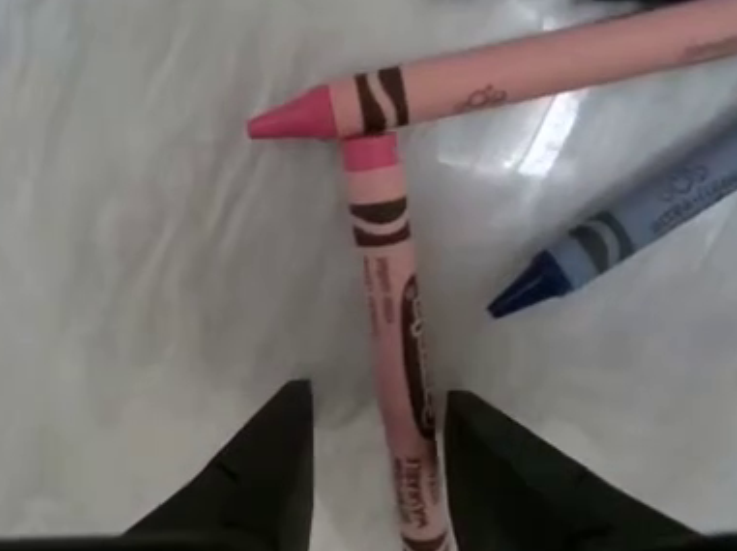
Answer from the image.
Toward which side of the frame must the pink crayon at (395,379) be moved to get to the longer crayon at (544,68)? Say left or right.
right

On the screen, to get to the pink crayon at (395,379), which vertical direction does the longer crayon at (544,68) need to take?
down

